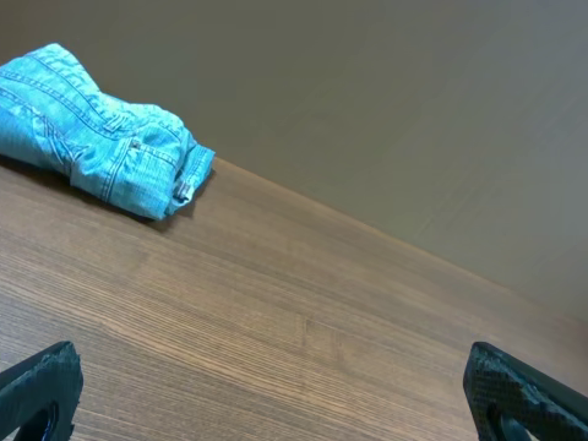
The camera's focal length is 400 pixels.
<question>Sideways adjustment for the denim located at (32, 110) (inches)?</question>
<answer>left: 9.3</answer>
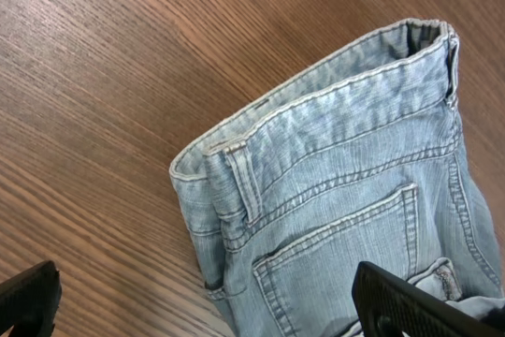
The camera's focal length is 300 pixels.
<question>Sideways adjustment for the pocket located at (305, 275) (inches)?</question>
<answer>right: 2.8</answer>
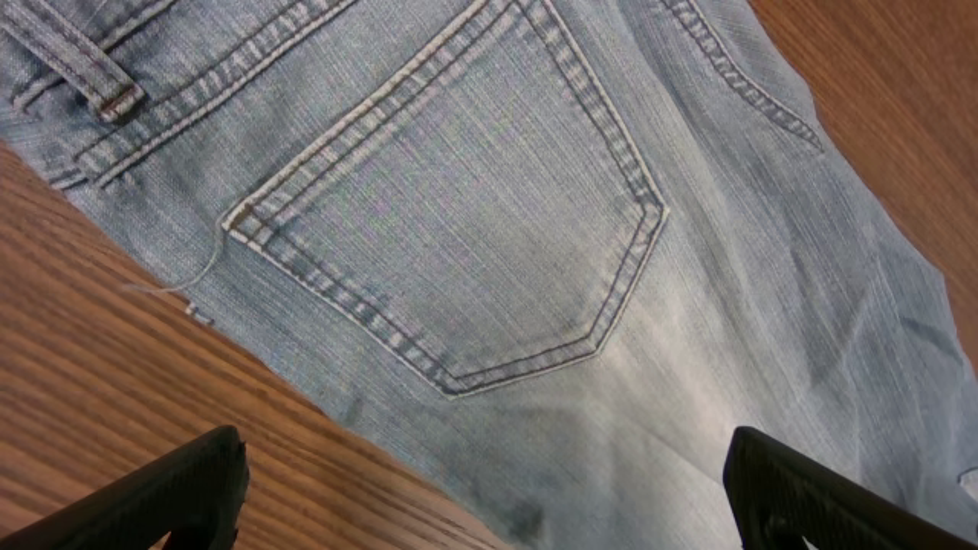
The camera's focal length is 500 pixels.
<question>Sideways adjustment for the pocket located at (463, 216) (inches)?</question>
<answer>left: 0.4</answer>
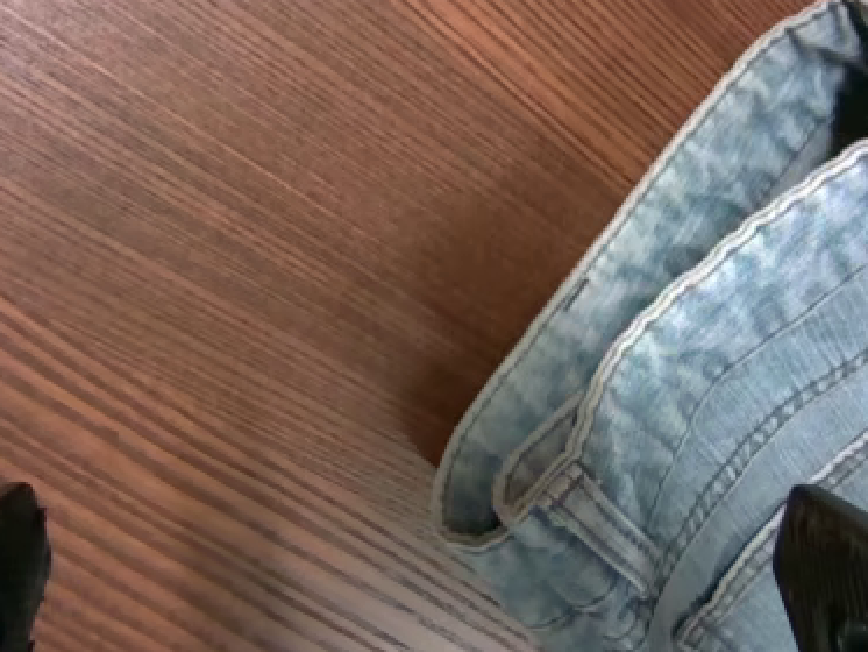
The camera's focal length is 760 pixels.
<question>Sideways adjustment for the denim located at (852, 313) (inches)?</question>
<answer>right: 5.1</answer>
